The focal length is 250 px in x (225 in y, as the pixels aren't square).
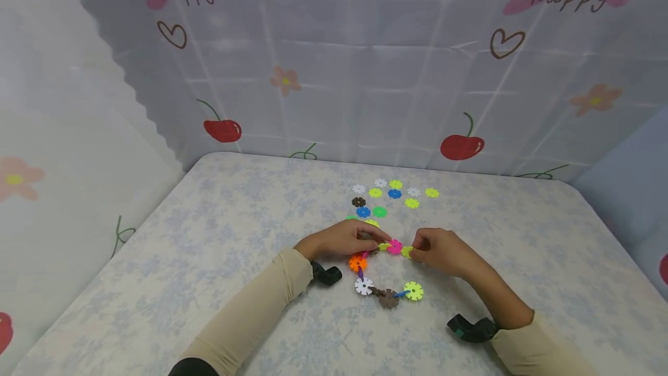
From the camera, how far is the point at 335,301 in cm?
42.5

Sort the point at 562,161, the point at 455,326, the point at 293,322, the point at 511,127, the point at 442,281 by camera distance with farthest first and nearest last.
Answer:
1. the point at 562,161
2. the point at 511,127
3. the point at 442,281
4. the point at 293,322
5. the point at 455,326

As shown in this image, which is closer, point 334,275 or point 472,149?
point 334,275

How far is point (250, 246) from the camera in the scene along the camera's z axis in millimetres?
506

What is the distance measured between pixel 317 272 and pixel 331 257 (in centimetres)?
6.5

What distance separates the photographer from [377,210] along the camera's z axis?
57.3 centimetres

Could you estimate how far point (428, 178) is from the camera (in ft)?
2.106

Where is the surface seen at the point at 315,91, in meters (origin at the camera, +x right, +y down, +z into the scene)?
(-0.037, -0.238, 0.550)

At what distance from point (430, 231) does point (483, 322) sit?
0.523 feet

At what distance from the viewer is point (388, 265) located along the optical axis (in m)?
0.477

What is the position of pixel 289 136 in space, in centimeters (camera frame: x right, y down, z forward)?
(-11.2, -15.2, 66.3)

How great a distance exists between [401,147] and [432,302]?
395 mm

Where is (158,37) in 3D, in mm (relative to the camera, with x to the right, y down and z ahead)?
(-341, -329, 488)

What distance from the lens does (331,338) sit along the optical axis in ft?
1.266

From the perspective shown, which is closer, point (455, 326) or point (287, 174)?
point (455, 326)

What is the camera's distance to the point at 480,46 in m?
0.433

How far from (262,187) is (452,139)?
0.483 metres

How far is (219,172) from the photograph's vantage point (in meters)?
0.672

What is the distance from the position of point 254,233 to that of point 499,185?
593 millimetres

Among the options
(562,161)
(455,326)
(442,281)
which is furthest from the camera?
(562,161)

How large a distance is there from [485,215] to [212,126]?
2.340ft

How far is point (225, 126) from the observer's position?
662 millimetres

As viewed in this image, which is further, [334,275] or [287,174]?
[287,174]
